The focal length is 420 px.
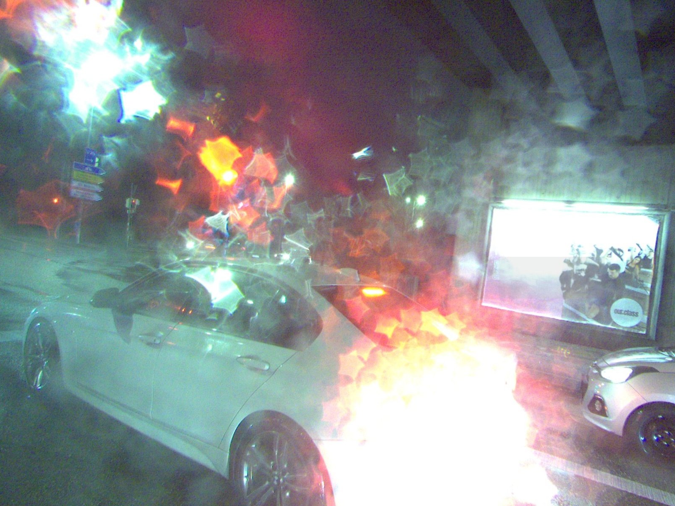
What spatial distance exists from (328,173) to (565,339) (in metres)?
21.5

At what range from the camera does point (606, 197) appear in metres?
9.27

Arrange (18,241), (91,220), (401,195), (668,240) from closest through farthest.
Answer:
(668,240), (18,241), (401,195), (91,220)

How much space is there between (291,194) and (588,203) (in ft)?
232

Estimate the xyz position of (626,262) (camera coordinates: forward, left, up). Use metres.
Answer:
(8.91, -6.48, -0.20)

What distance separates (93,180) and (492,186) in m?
24.0

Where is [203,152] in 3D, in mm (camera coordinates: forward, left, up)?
(64839, 20094, 14574)

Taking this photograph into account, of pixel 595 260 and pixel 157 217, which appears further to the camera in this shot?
pixel 157 217

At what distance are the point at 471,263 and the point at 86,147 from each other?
24120mm

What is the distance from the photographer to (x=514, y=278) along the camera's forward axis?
33.4ft

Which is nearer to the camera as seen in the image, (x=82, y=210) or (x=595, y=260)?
(x=595, y=260)

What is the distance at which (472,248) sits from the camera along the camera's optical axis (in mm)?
10924

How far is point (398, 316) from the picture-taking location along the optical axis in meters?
2.90

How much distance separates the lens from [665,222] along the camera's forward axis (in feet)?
28.1

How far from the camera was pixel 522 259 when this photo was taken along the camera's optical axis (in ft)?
33.2

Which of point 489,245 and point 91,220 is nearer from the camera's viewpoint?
point 489,245

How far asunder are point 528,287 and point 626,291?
6.77ft

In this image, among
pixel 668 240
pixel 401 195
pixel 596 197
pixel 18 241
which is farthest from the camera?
pixel 401 195

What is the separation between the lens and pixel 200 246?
25849 mm

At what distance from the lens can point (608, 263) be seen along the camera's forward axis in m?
9.12

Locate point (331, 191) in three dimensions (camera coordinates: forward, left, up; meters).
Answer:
(30.01, 0.40, 4.22)

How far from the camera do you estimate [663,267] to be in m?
8.52

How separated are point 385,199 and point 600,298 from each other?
1130 inches
